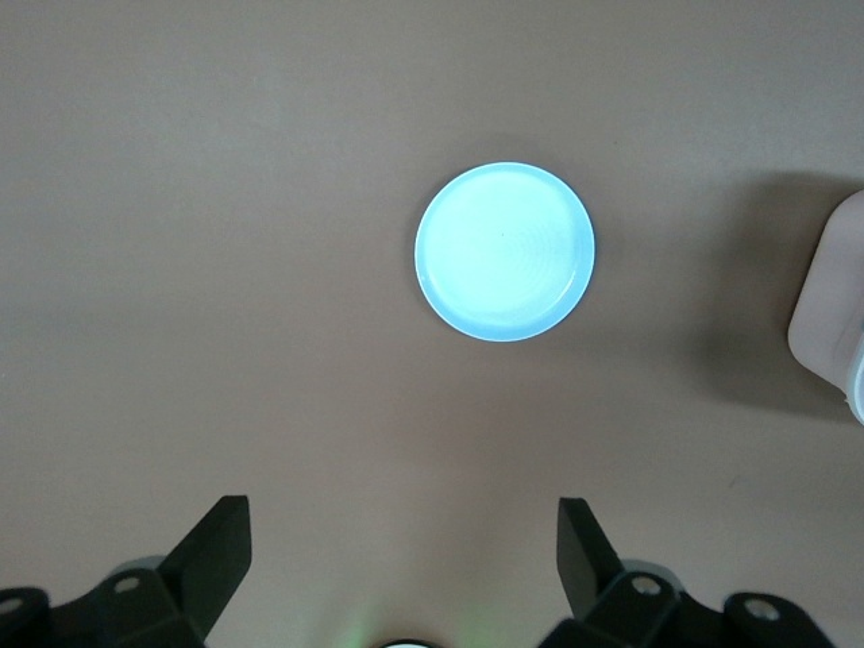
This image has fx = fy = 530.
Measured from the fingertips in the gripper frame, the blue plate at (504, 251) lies eight centimetres right, eleven centimetres up and forty centimetres forward.
